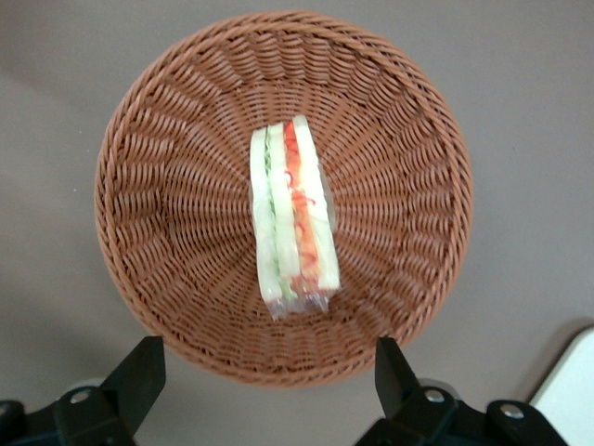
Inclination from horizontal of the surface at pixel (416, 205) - 62°
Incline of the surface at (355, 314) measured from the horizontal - 56°
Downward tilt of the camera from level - 81°
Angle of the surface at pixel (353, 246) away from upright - 85°
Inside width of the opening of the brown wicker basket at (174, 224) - 10.7 inches
